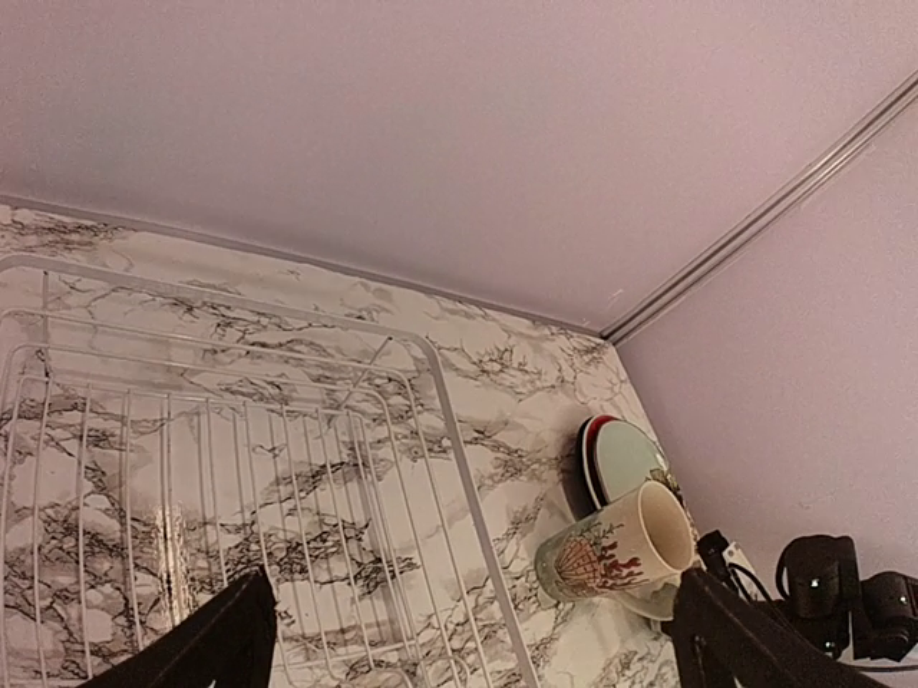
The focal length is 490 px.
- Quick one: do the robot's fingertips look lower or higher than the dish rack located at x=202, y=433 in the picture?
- The robot's fingertips are lower in the picture.
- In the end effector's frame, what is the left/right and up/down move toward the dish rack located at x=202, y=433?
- Move 7.9 inches to the left and 4.0 inches down.
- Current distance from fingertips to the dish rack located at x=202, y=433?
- Distance is 12.0 inches.
